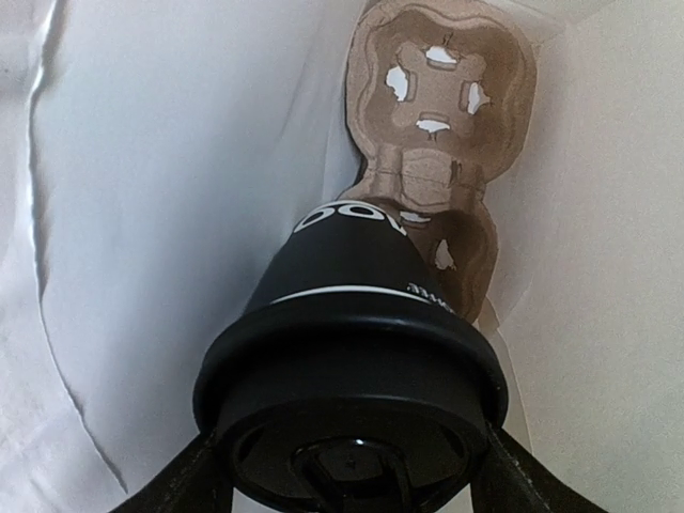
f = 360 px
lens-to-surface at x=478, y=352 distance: 7.6cm
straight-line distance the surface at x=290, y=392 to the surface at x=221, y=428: 2.2cm
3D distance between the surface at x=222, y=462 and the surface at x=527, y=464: 7.3cm
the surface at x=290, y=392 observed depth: 6.6cm
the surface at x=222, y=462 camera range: 7.8cm
